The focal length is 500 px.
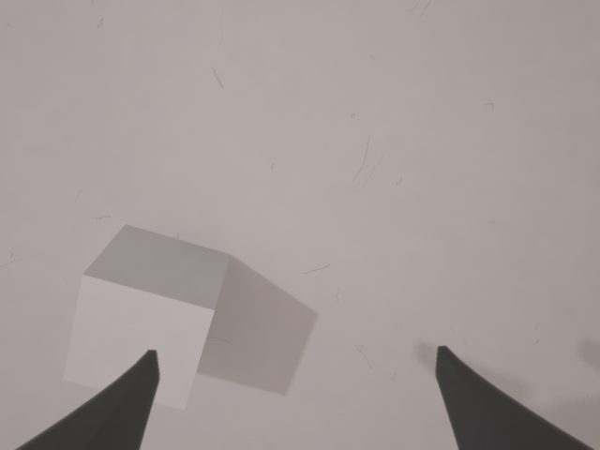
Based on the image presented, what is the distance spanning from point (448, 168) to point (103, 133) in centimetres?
18.2

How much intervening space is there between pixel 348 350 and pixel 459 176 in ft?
0.409

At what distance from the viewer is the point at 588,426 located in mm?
336

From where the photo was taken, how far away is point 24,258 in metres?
0.287

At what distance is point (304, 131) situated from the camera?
0.261 metres

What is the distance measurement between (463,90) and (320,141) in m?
0.077

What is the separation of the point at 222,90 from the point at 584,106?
18.5 centimetres

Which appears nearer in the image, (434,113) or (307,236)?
(434,113)

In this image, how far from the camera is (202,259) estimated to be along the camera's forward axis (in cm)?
27.2

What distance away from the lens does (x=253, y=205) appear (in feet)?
0.907

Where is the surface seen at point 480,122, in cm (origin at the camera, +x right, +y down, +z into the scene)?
(9.3, -5.3, 26.0)

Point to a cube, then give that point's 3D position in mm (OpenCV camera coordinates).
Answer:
[145, 311], at (-71, 40, 231)

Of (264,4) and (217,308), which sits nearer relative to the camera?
(264,4)

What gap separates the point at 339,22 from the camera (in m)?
0.242

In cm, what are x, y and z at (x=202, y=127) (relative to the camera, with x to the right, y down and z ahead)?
(-5.0, -5.0, 26.0)

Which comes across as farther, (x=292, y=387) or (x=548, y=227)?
(x=292, y=387)

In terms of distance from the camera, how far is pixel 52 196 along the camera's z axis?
0.898ft

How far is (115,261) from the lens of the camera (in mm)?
242
